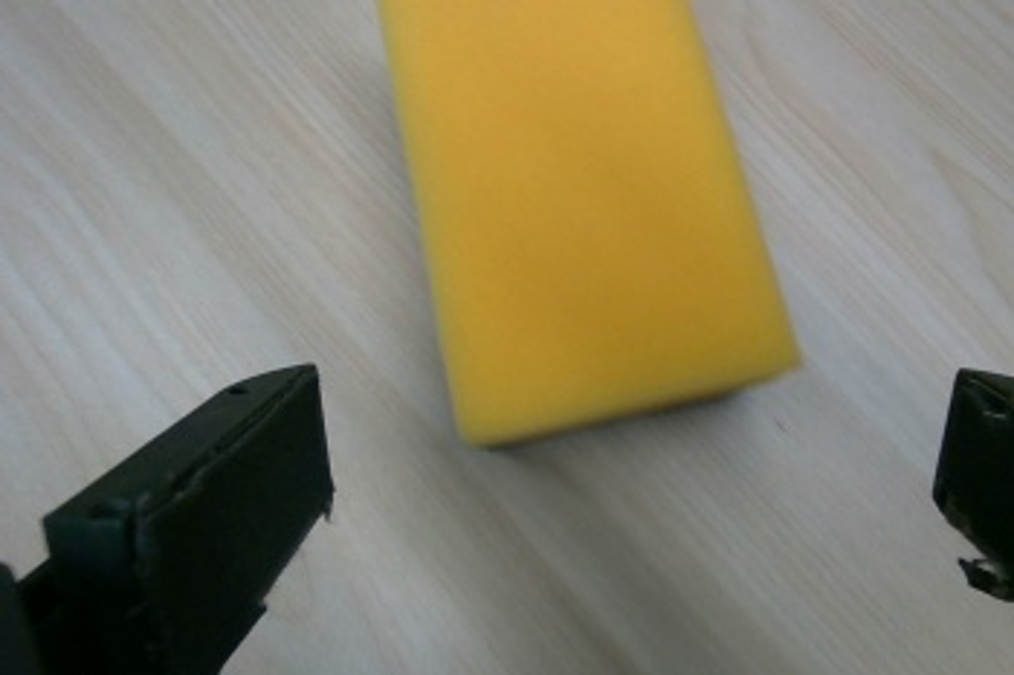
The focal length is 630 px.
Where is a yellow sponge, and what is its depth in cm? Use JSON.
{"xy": [612, 317], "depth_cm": 11.7}
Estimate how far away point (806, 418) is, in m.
0.155
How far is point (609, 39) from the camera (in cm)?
12.7
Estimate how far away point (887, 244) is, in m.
0.167
